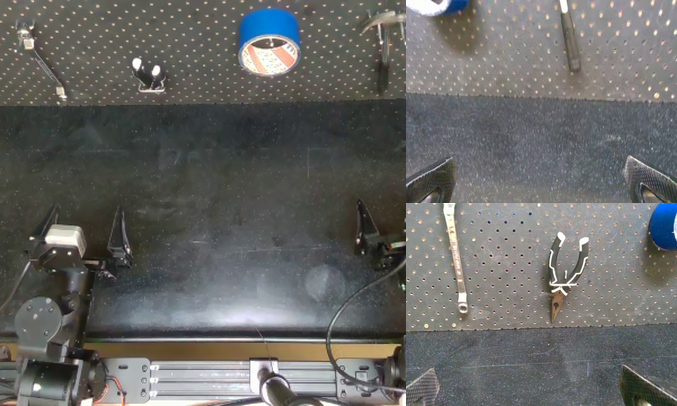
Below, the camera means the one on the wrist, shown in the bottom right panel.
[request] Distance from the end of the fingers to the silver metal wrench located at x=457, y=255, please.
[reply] 0.262m
